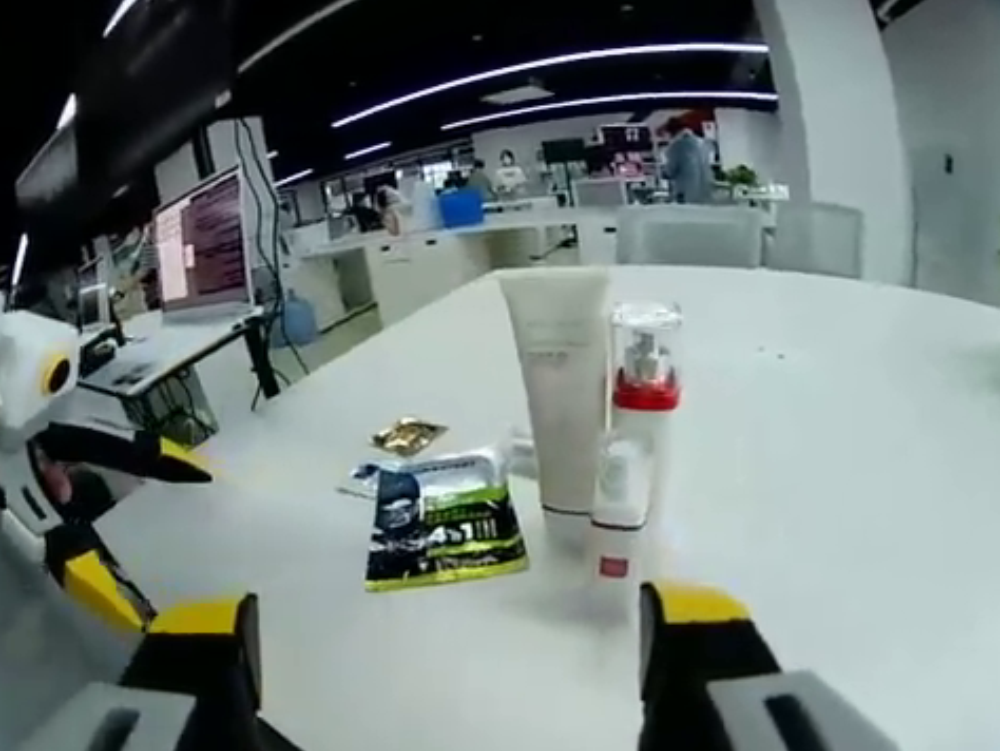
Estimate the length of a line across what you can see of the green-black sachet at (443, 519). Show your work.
Physical size: about 11.6 cm
Endpoints: (372, 528), (514, 511)
Apparent size = sqrt((514 - 372)^2 + (528 - 511)^2) = 143 px
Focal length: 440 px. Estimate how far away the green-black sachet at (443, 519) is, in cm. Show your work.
Depth = focal length * physical size / apparent size = 440 * 11.6 / 143 = 35.7 cm
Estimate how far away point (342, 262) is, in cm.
388.6
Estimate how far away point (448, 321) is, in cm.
85.4
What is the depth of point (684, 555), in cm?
25.8
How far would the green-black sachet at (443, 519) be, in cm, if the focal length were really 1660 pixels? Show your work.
Depth = focal length * physical size / apparent size = 1660 * 11.6 / 143 = 134.7 cm
